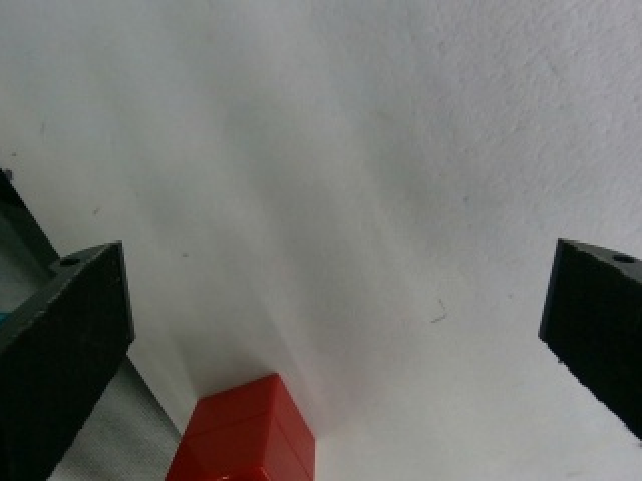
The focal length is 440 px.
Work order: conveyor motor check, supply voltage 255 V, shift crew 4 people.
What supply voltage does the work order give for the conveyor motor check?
255 V
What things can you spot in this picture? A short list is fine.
Red block, white surface, grey fabric-like area, two black gripper fingers
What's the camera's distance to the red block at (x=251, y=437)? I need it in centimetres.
12.4cm
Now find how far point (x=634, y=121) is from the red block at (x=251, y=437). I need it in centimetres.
13.9cm
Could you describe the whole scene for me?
The camera looks down at a pale, slightly textured surface with a few dark specks and soft shadows. A shiny red block sits at the bottom edge, partly cut off, and a grey woven-looking area with a dark border is at the lower left. Two black gripper fingers reach in from the left and right sides, with nothing held between them.
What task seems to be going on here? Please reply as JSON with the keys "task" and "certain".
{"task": "possibly approaching a red block to pick it up", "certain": false}
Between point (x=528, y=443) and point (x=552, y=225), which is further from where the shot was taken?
point (x=528, y=443)
